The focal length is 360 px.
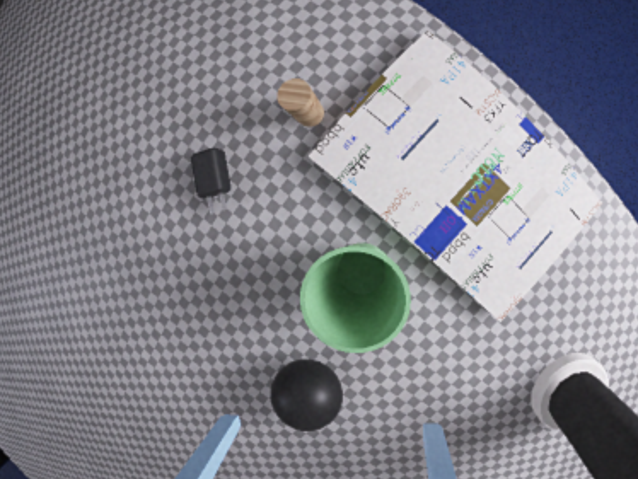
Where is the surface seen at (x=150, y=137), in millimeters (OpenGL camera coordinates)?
(-172, 107, -336)

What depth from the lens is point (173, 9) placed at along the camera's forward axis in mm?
319

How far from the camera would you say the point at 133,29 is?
328 millimetres

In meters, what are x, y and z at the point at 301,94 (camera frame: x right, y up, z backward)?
(-0.016, 0.103, -0.246)

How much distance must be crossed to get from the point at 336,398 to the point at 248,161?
0.222 metres

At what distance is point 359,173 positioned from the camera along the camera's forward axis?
0.292 meters

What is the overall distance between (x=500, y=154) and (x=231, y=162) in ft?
0.772

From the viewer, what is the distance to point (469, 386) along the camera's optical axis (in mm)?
313

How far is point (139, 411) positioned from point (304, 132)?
0.375 meters

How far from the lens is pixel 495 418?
31.2cm

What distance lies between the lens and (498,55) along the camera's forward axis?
3.010 feet

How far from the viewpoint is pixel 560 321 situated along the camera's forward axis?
0.954 ft

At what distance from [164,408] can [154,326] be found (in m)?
0.104

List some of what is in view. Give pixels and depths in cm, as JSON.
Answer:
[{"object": "plug", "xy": [210, 176], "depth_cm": 30.2}, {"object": "cylinder", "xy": [301, 101], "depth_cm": 24.7}, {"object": "book", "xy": [459, 174], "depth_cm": 27.8}, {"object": "cup", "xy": [355, 299], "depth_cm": 30.3}, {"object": "ball", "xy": [306, 394], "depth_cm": 27.5}]

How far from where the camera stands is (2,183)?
0.383 meters
